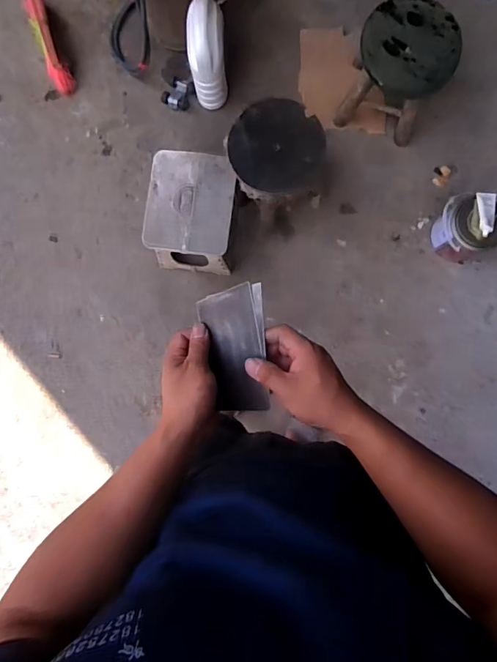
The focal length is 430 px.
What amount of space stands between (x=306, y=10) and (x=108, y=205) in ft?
3.122

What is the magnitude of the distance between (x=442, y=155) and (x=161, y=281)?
3.276 ft

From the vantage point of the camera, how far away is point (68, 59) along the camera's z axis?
56.99 inches

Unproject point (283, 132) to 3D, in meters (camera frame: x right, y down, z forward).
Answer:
(0.093, -0.531, 1.138)

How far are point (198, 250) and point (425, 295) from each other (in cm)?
74.2

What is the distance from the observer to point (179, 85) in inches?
55.78

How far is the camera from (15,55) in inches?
57.73

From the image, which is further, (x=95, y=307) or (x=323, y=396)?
(x=95, y=307)

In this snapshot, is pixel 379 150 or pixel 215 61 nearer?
pixel 215 61

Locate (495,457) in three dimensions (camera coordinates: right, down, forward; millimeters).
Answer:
(772, 396, 1336)

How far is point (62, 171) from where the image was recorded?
1436 mm

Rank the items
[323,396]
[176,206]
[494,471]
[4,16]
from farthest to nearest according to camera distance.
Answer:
[4,16]
[494,471]
[176,206]
[323,396]

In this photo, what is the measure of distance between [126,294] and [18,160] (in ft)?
1.939

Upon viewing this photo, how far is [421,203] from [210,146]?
713 mm

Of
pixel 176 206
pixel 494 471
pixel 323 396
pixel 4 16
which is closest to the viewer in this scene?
pixel 323 396

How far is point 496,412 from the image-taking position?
4.429 ft

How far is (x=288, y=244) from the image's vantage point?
53.04 inches

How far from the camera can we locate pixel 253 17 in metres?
1.438

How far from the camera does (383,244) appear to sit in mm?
1379

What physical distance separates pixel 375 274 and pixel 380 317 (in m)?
0.141

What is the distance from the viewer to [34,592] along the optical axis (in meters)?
0.359

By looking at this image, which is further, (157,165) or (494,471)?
(494,471)

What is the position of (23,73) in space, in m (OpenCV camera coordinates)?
(-0.774, -0.885, 1.464)
